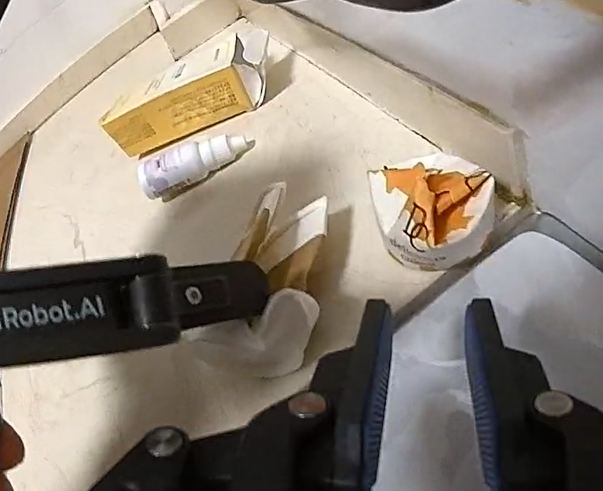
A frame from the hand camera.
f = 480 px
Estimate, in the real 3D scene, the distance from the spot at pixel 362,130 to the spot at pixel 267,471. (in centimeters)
Measured point to point, the spot at pixel 362,130 and the spot at pixel 267,471 are 23.6 centimeters apart.
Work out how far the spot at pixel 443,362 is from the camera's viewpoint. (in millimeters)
The camera sees the spot at pixel 443,362 at a depth of 176 millimeters.
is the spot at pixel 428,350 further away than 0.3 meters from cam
No.
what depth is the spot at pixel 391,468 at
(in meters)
In camera coordinates, the spot at pixel 391,468 has a depth of 0.161 meters.
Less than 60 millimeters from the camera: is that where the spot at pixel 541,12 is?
No.
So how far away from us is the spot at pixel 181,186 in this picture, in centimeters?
The spot at pixel 181,186 appears at a camera distance of 31.0 centimeters.
